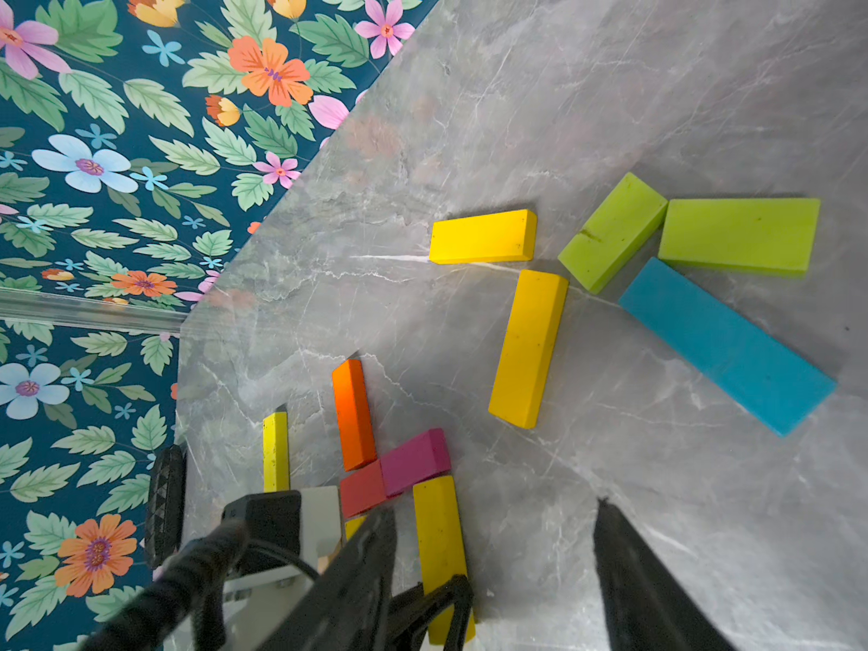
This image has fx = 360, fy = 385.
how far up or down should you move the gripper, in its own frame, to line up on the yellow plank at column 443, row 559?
down 15.2 cm
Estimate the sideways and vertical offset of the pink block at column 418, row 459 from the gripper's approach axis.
left 4.6 cm, down 11.9 cm
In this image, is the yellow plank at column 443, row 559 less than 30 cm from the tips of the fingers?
yes
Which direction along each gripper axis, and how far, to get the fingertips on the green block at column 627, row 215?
right 8.0 cm, up 4.5 cm, forward 14.3 cm
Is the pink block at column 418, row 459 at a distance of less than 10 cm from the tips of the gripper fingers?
no
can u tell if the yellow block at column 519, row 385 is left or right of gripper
right
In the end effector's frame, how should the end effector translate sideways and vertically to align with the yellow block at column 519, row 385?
right 2.3 cm, down 4.7 cm
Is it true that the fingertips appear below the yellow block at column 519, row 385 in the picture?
yes
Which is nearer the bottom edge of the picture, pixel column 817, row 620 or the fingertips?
pixel column 817, row 620
